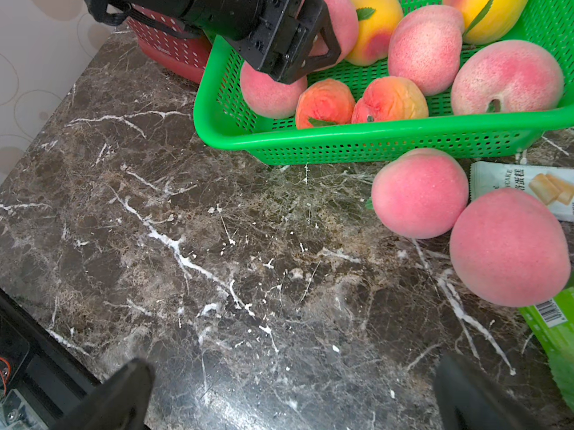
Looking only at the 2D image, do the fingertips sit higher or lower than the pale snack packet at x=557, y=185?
The fingertips are lower in the 2D image.
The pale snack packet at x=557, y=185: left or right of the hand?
For the pale snack packet at x=557, y=185, it's right.
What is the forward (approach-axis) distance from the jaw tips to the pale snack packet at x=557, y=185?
That'd be 178mm.
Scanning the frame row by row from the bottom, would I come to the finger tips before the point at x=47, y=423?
No.
